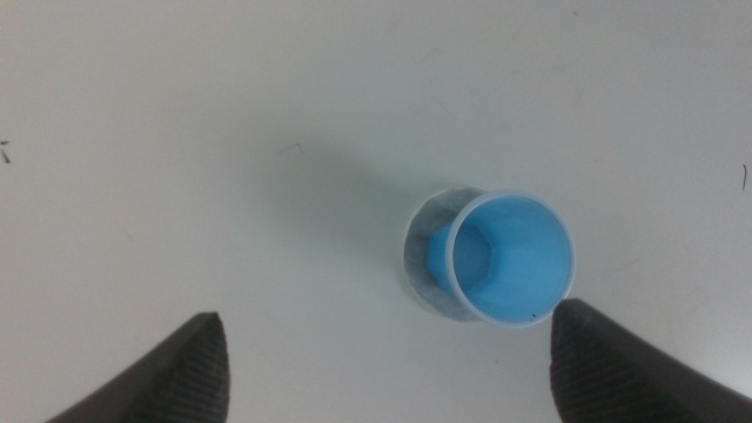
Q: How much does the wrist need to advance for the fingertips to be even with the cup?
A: About 8.7 inches along the axis.
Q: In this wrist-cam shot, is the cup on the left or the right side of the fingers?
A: Easy: right.
